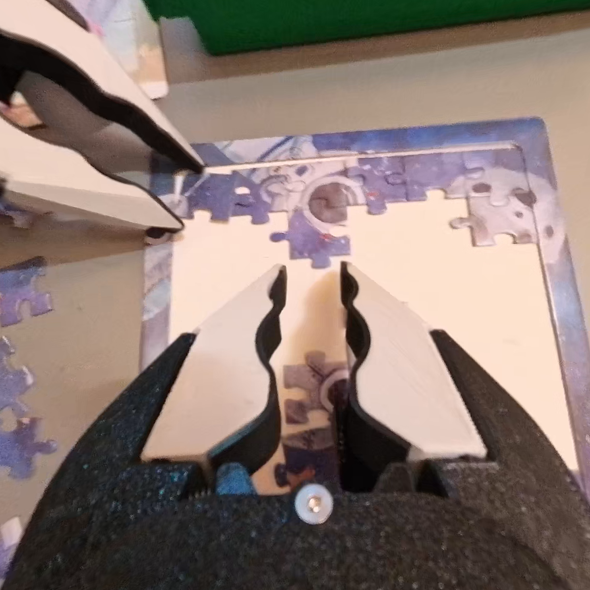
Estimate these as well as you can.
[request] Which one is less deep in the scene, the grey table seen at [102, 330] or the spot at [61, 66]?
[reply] The spot at [61, 66] is nearer the lens.
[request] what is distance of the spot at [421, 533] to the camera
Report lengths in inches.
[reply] I'd say 1.8 in.
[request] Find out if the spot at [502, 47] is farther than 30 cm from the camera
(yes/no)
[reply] no
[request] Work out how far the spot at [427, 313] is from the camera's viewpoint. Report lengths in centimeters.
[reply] The spot at [427, 313] sits about 15.4 cm away.
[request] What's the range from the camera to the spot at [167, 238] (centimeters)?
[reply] It's about 17.9 cm away.
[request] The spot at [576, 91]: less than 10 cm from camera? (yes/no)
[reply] no
